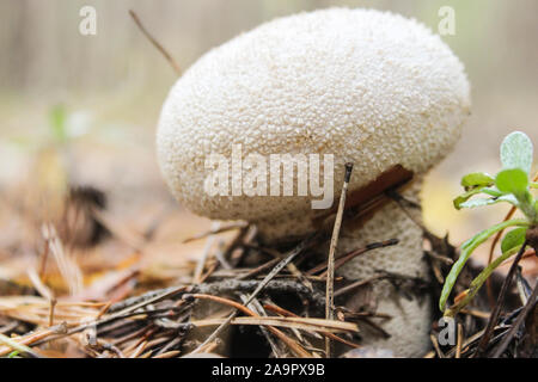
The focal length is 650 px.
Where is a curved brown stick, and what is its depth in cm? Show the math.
Pixel: (156, 43)
Opposite edges: (129, 10), (181, 74)
Apparent span = sqrt((181 - 129)^2 + (74 - 10)^2) = 82 px
Real span ≈ 1.9 cm
Depth = focal length * real span / apparent span = 650 * 1.9 / 82 = 15.1 cm
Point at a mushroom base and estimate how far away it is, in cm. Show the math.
Pixel: (385, 260)
Opposite edges: (347, 222), (426, 351)
Apparent span = sqrt((426 - 347)^2 + (351 - 222)^2) = 151 px
Real span ≈ 3.1 cm
Depth = focal length * real span / apparent span = 650 * 3.1 / 151 = 13.3 cm
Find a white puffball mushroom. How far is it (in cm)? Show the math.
Pixel: (324, 114)
Opposite edges: (202, 56), (417, 192)
Apparent span = sqrt((417 - 202)^2 + (192 - 56)^2) = 254 px
Real span ≈ 4.8 cm
Depth = focal length * real span / apparent span = 650 * 4.8 / 254 = 12.3 cm
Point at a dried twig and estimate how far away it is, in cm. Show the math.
Pixel: (332, 258)
Opposite edges: (325, 356), (347, 165)
Apparent span = sqrt((347 - 325)^2 + (356 - 165)^2) = 192 px
Real span ≈ 3.4 cm
Depth = focal length * real span / apparent span = 650 * 3.4 / 192 = 11.5 cm
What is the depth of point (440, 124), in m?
0.127
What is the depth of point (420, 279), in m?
0.138
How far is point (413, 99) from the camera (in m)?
0.121
